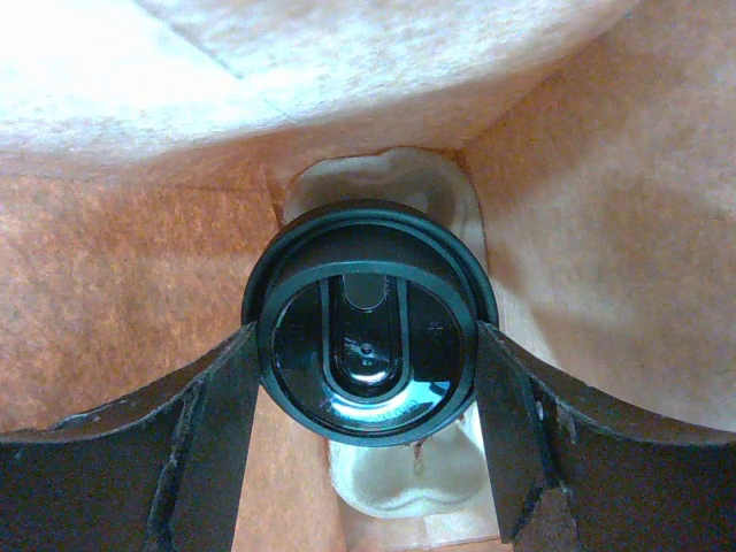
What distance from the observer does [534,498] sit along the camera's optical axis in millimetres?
86

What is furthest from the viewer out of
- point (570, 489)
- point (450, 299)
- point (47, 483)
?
point (450, 299)

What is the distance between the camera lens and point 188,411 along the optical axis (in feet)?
0.277

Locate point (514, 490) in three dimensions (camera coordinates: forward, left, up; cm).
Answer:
(9.9, -3.1, -4.7)

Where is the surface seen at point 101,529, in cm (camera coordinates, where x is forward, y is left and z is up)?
(6.0, 3.7, -3.4)

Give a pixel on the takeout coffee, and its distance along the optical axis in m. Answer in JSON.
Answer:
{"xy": [366, 328], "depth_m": 0.152}

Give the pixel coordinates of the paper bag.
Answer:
[598, 230]

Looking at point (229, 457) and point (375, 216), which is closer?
point (229, 457)

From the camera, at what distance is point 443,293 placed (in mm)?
133

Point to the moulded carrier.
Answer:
(397,489)

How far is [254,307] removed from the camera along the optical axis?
151 millimetres

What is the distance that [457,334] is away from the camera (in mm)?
143

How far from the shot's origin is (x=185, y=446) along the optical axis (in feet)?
0.263

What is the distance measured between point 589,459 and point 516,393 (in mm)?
32

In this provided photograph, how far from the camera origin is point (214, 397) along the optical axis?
3.80 inches

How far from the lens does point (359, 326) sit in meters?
0.152

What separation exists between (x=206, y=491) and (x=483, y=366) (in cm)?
7.6

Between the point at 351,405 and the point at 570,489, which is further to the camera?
the point at 351,405

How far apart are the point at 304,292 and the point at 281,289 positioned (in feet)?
0.034

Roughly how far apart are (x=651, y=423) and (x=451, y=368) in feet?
0.266
